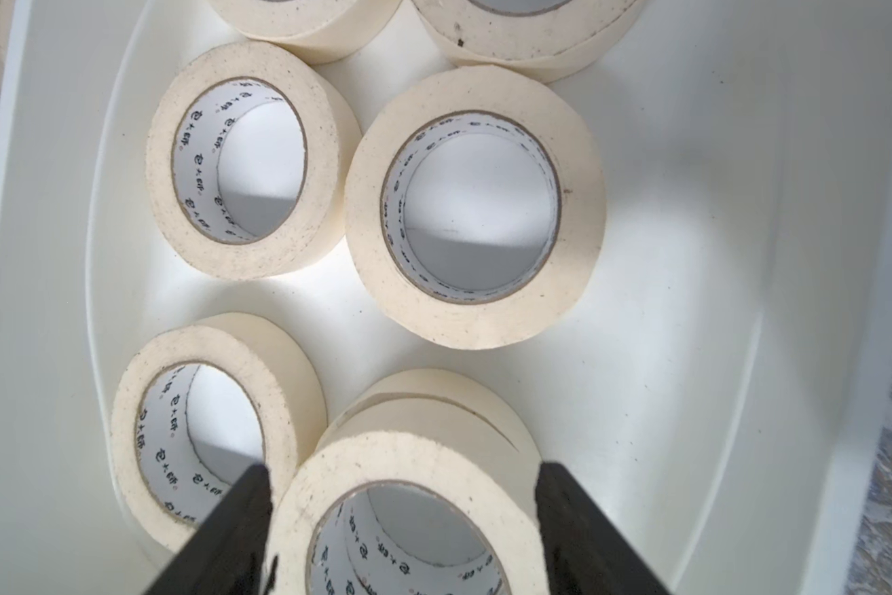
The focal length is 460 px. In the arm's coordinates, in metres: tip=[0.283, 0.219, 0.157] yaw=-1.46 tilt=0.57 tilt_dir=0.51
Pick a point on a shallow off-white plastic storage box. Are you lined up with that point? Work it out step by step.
Shallow off-white plastic storage box: pixel (702, 389)
Going straight down, the gripper lands at: (479, 355)
Offset right in the image ≈ 0.100 m
Offset up in the image ≈ -0.007 m
Image right, in the arm's axes = (cos(yaw), sin(yaw)) = (cos(-1.46), sin(-1.46)) = (0.111, -0.994)
Image up, in the arm's axes = (-sin(yaw), cos(yaw)) = (0.994, 0.111)
Move = offset right × image right + offset up × image up = 0.100 × (0.111, -0.994) + (-0.007) × (0.994, 0.111) = (0.004, -0.100) m
Target = tip + move = (0.283, 0.219) + (0.004, -0.100) = (0.287, 0.119) m
Length of the move = √(0.004² + (-0.100)²) = 0.100 m
Lined up (within 0.02 m)? 0.100 ≥ 0.02, so no
